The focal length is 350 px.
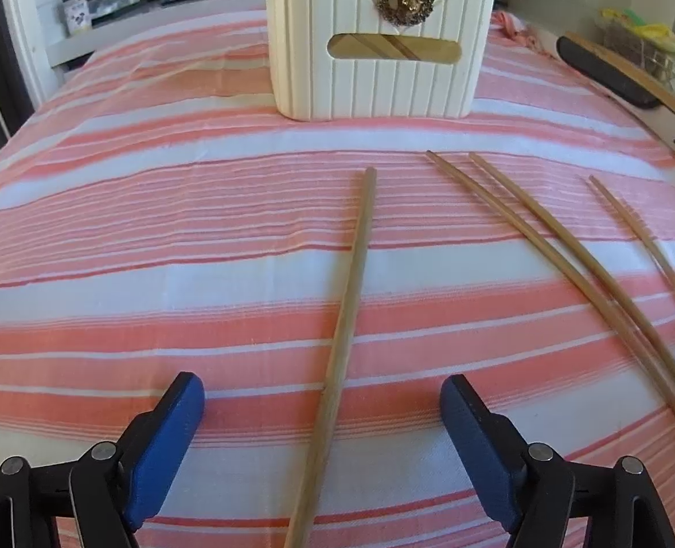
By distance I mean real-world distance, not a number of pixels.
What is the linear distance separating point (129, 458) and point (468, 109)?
30.4cm

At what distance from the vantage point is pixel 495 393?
0.117 m

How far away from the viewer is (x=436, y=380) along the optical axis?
0.396 ft

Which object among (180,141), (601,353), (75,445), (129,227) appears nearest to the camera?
(75,445)

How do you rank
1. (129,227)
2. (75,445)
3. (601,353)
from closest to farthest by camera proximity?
(75,445)
(601,353)
(129,227)

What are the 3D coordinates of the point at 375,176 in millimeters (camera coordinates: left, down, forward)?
(-22, -55, 195)

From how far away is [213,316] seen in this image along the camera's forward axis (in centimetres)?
13.3

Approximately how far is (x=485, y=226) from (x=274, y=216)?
0.109 metres

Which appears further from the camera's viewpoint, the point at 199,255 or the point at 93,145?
the point at 93,145

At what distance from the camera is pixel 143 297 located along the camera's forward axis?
13.7 centimetres

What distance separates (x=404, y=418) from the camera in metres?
0.112

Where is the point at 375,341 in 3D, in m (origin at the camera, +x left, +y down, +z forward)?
(-0.014, 0.025, 0.130)

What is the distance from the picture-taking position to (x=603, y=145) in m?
0.268

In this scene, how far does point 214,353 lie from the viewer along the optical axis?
0.123 metres

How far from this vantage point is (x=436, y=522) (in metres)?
0.088

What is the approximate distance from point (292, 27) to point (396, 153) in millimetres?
107

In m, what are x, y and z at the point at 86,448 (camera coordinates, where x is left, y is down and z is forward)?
(0.091, 0.063, 0.093)

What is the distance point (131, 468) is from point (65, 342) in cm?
9.4

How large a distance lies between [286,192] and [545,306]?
0.462 ft

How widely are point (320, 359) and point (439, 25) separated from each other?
0.225m

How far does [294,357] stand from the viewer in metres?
0.124

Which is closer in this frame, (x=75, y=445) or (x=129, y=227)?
(x=75, y=445)
